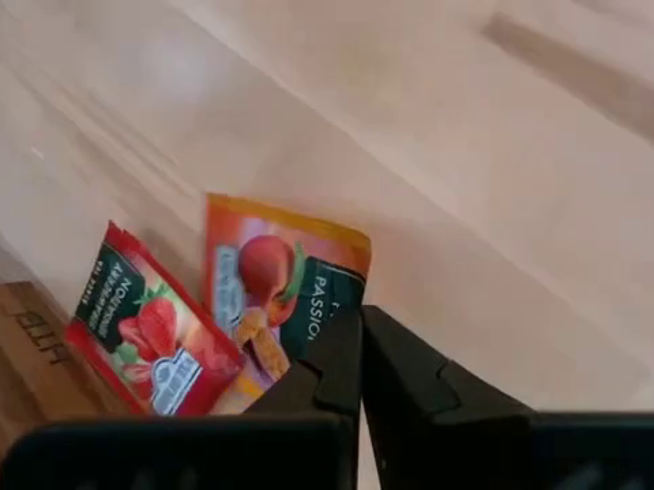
From the camera's viewpoint, the farther of the spot at pixel [641, 158] and the spot at pixel [463, 403] is the spot at pixel [641, 158].
The depth gap between the spot at pixel [331, 328] and the farther spot at pixel [412, 159] is 4 cm.
Along the camera's viewing axis, the spot at pixel [286, 275] is 14 cm out.
Seen from the camera, the spot at pixel [428, 22] lies at a depth of 13 cm.
In camera coordinates, the spot at pixel [519, 305] has a depth of 12 cm.
A string stretched from the spot at pixel [463, 403] to the spot at pixel [286, 275] would measure 8 cm.
